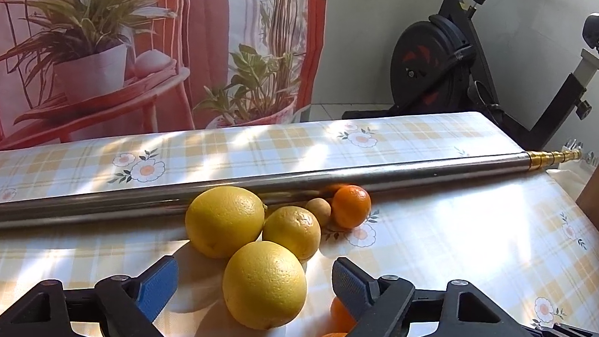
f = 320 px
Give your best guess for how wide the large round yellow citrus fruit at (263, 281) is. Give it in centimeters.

5.2 cm.

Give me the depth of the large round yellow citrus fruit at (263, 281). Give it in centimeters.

18.1 cm.

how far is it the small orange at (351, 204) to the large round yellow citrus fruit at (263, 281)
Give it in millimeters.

121 mm.

